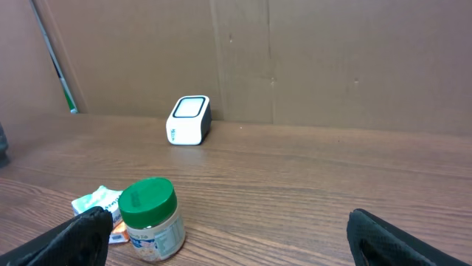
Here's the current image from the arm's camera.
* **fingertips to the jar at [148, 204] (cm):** 20
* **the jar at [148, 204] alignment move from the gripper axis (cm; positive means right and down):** (-10, 11)
